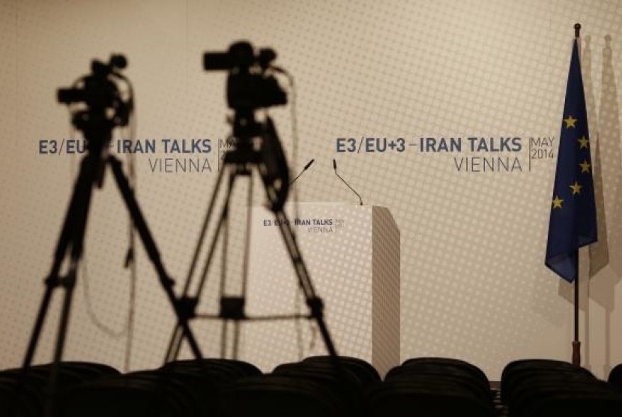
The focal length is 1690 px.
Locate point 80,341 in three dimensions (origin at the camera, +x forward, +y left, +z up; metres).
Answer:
(13.09, 1.79, -1.03)

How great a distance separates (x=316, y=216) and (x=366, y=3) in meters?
2.21

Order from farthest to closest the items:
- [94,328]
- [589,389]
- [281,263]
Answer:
[94,328] > [281,263] > [589,389]

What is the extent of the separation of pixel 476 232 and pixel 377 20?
1711 millimetres

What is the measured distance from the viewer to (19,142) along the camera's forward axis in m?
13.4

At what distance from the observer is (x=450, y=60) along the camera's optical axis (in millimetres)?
12055

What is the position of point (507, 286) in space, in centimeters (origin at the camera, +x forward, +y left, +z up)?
(1189, -138, -55)

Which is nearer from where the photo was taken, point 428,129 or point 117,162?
point 117,162

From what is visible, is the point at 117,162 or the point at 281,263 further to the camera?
the point at 281,263

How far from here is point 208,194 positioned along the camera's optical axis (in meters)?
12.7

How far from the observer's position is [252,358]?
1088 cm

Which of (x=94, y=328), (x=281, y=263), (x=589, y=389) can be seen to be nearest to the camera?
(x=589, y=389)

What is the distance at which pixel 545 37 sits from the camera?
11.8m

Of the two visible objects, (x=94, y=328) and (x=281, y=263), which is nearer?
(x=281, y=263)

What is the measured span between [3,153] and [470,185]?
3.86 m

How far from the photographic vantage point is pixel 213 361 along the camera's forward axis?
24.7 feet

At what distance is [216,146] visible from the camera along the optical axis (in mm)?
12719

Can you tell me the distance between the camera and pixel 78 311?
13.1 meters

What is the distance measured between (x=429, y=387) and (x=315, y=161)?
676 cm

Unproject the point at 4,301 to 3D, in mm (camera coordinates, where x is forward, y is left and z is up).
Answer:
(13305, 2410, -729)

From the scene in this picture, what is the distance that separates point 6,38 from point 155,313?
253 cm

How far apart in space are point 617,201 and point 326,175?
216 cm

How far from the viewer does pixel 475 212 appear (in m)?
12.0
